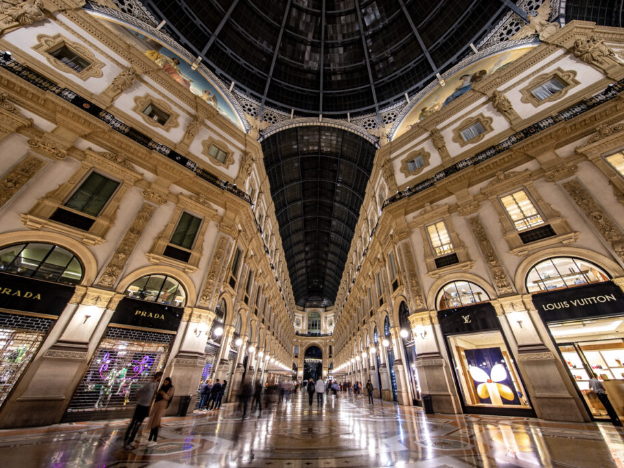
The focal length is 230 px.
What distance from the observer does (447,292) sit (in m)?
10.8

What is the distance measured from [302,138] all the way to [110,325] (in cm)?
2068

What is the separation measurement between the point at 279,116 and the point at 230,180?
965 centimetres

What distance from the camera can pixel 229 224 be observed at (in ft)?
45.2

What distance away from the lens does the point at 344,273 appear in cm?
3358

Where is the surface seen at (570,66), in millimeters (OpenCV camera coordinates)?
(13716, -8867, 11498)

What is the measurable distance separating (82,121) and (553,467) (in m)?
17.8

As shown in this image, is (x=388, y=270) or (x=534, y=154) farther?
(x=388, y=270)

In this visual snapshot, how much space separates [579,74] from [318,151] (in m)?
19.0

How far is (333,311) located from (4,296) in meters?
47.3

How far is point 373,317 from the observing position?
19.0m

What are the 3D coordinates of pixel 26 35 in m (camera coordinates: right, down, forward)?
(-13.11, -9.19, 11.32)

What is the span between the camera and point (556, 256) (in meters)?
8.62

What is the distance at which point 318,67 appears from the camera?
24.0 metres

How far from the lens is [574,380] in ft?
23.7

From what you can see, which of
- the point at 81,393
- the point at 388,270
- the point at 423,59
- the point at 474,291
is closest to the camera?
the point at 81,393

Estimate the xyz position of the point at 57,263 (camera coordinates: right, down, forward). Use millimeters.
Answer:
(-9325, 1063, 8987)

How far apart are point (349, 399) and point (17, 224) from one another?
2184 cm

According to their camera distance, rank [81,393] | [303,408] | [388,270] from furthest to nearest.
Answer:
[388,270], [303,408], [81,393]

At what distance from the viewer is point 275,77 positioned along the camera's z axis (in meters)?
22.5

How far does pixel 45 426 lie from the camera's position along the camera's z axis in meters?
6.90

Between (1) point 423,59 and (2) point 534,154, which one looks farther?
(1) point 423,59

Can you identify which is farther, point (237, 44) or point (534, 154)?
point (237, 44)
